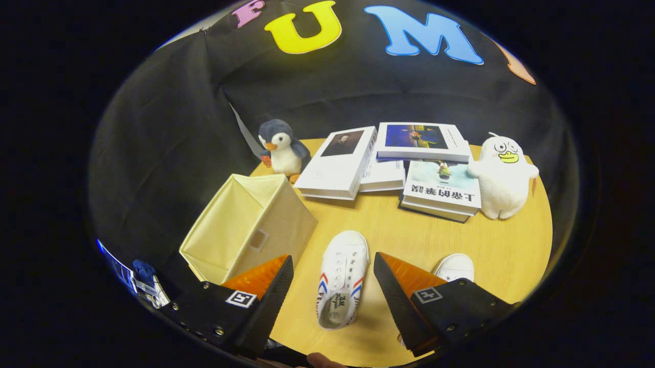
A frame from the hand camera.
distance from camera to pixel <221, 142>? Roughly is fine. Spell it out. -> thirty-two inches
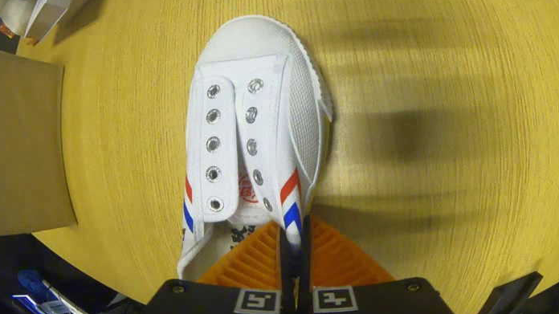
distance from camera to pixel <442, 80>? Roughly is fine. Spell it out. -> six inches
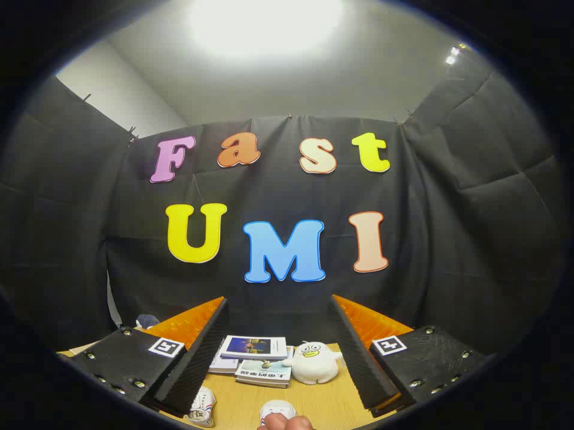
distance from camera to pixel <398, 150>? Roughly is fine. Spell it out. -> thirty-five inches
